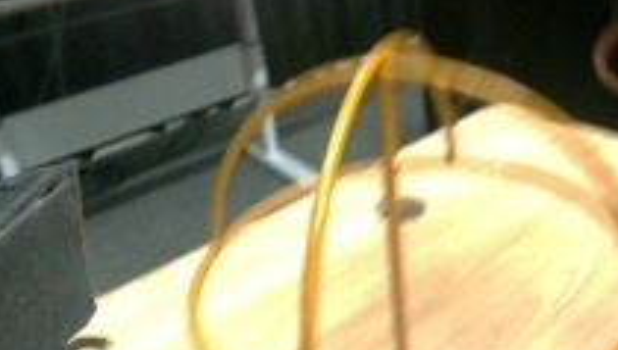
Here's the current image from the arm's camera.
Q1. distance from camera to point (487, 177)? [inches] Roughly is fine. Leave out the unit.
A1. 25

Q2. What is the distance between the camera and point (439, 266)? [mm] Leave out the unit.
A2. 522

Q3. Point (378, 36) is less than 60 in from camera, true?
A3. No

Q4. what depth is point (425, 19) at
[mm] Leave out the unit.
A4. 1628

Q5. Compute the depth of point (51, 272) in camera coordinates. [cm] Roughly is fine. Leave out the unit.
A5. 9

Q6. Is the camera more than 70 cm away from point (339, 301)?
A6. No

